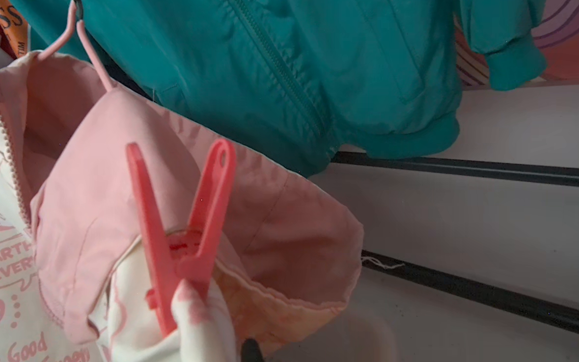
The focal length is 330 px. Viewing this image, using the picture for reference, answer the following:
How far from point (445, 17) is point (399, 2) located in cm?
4.3

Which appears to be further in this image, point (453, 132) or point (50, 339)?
point (453, 132)

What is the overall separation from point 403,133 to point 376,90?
71 millimetres

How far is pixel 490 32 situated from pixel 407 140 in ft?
0.43

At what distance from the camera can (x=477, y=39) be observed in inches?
12.80

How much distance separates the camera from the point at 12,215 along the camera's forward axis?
0.19 metres

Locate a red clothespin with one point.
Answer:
(184, 233)

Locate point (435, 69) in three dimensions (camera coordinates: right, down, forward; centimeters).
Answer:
(13.2, -9.8, 33.7)

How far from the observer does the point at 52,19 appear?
0.29 metres

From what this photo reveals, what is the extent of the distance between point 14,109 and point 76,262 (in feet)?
0.39

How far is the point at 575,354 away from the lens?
347 mm

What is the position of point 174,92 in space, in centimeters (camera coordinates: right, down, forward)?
(-13.2, -9.3, 35.3)

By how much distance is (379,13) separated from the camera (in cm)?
31.7

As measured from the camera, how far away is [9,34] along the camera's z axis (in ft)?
0.95

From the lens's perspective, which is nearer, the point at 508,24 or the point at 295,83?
the point at 508,24

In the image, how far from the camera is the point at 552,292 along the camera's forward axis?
0.39m

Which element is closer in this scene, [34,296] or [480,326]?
[34,296]

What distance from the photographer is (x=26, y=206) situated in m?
0.18
